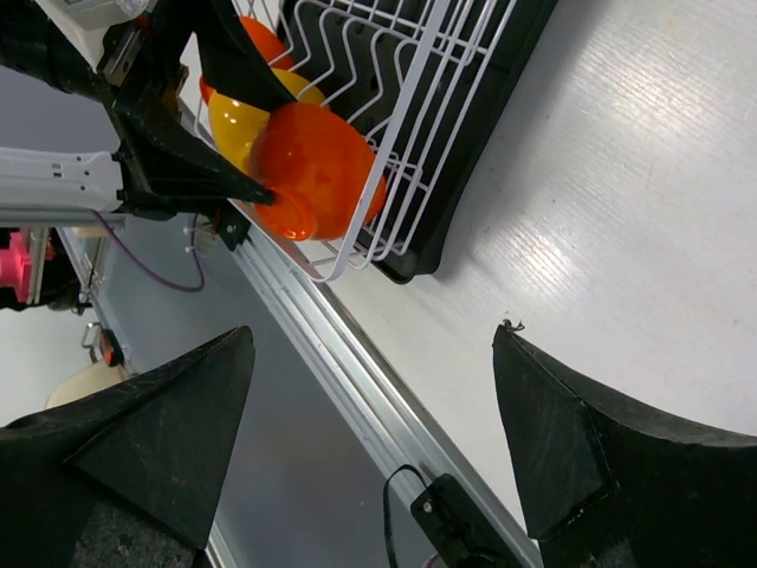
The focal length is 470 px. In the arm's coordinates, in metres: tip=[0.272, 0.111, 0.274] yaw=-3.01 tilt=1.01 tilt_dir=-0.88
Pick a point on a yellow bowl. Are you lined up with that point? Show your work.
Yellow bowl: at (238, 123)
Spot straight below the gripper: (611, 286)
Gap right in the picture ≈ -0.257 m
Gap up in the picture ≈ 0.134 m
Picture right, in the arm's axes = (cos(yaw), sin(yaw)) = (cos(-3.01), sin(-3.01)) = (-0.991, -0.131)
Picture up, in the arm's axes = (-sin(yaw), cos(yaw)) = (0.131, -0.991)
Move = gap right * picture right + gap up * picture up = -0.257 * (-0.991, -0.131) + 0.134 * (0.131, -0.991) = (0.272, -0.099) m
New position = tip + move = (0.272, 0.111) + (0.272, -0.099) = (0.544, 0.012) m
Distance to move = sqrt(0.272^2 + (-0.099)^2) = 0.289 m
Lined up (within 0.02 m)? 0.289 >= 0.02, so no
